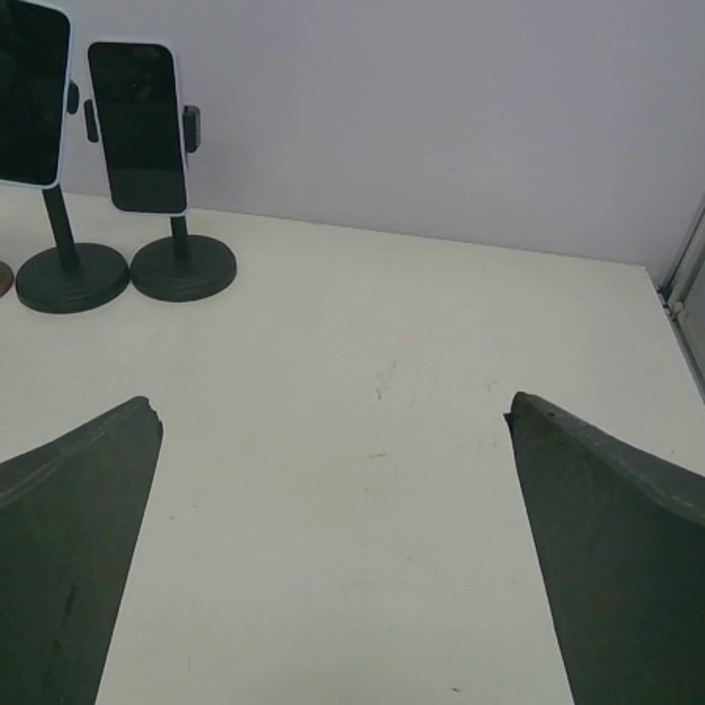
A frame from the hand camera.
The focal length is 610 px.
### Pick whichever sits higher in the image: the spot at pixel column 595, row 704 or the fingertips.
the fingertips

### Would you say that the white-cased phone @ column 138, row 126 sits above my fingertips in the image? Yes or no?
yes

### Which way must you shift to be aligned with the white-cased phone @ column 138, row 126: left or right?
left

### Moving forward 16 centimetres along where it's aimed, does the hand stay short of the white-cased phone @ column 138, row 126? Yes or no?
yes

